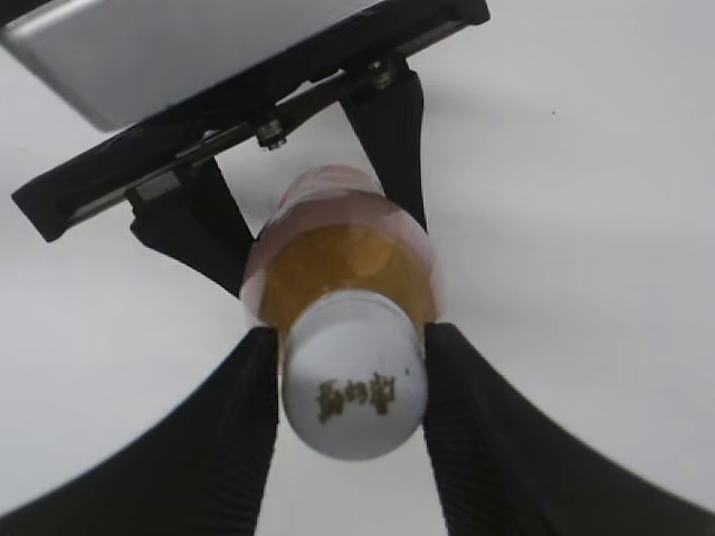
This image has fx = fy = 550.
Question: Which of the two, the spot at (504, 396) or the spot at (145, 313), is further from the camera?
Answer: the spot at (145, 313)

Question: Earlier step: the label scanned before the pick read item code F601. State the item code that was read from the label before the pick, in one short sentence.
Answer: The item code read from the label was F601.

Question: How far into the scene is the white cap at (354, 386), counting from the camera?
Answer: 4.1 inches

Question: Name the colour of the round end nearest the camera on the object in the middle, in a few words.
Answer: White with gold-brown marks

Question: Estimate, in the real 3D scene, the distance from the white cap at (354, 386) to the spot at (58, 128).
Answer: 10.0 inches

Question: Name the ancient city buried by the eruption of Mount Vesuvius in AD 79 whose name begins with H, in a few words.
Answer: Herculaneum

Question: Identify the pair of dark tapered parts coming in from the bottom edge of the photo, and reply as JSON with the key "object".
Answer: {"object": "gripper fingers"}

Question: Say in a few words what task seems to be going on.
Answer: Gripping or handing over a small item

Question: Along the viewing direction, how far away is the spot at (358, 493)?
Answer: 13.0 inches

